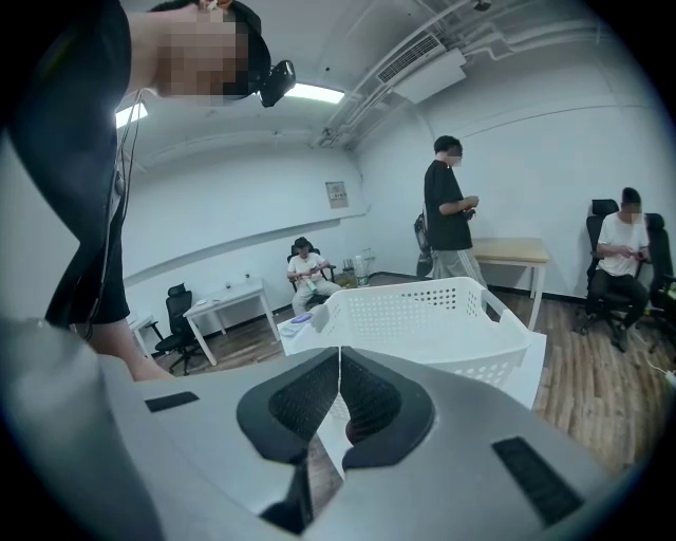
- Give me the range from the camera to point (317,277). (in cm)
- 212.9 cm
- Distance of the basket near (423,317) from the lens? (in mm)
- 386 mm
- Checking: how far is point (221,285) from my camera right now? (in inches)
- 91.7 in
